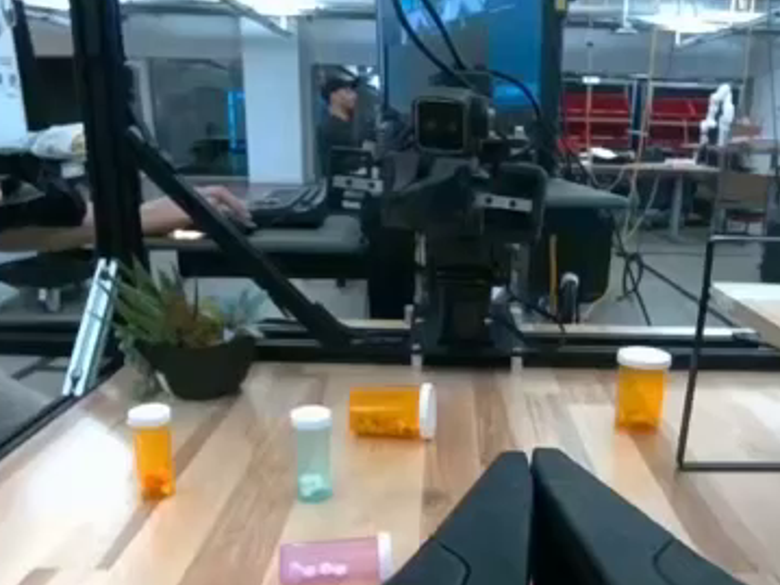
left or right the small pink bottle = Left.
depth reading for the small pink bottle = 42.8 centimetres.
